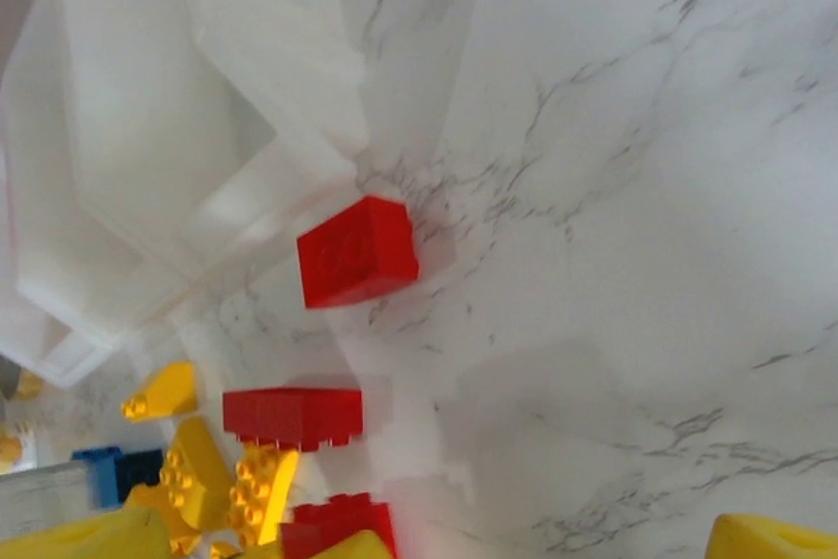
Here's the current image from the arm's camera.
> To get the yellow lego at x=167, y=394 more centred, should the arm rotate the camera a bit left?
Yes.
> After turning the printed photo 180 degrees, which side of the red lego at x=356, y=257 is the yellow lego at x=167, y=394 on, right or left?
Right.
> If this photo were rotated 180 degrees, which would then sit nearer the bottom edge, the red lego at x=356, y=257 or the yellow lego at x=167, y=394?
The red lego.
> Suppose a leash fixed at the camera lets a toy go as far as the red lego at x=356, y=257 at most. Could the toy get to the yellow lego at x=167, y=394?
No.
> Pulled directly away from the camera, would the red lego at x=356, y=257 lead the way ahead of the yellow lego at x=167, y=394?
No.
